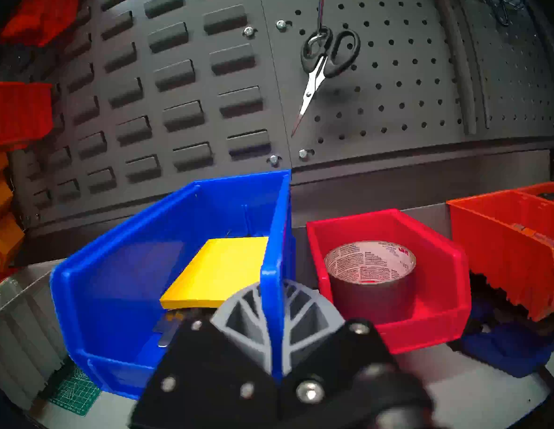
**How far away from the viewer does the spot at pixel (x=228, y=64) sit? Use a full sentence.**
Looking through the camera, the spot at pixel (x=228, y=64) is about 25.0 centimeters away.

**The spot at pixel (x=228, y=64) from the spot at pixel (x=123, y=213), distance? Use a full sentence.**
The vector from the spot at pixel (x=228, y=64) to the spot at pixel (x=123, y=213) has a length of 24.6 centimeters.

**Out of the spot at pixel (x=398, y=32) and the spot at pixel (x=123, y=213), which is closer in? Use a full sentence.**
Comparing how far the spot at pixel (x=398, y=32) and the spot at pixel (x=123, y=213) are from the camera, the nearer is the spot at pixel (x=398, y=32).

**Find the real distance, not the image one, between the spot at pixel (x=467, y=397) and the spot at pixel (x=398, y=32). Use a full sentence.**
The Euclidean distance from the spot at pixel (x=467, y=397) to the spot at pixel (x=398, y=32) measures 39.8 centimeters.

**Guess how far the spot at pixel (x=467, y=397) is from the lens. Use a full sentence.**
Seen from the camera, the spot at pixel (x=467, y=397) lies at a depth of 16.0 centimeters.

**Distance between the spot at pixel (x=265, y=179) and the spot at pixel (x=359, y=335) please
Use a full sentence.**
Taking depth into account, the spot at pixel (x=265, y=179) and the spot at pixel (x=359, y=335) are 18.4 centimeters apart.

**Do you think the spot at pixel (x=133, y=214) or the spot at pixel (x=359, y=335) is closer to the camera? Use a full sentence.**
When the spot at pixel (x=133, y=214) and the spot at pixel (x=359, y=335) are compared by distance to the camera, the closer is the spot at pixel (x=359, y=335).

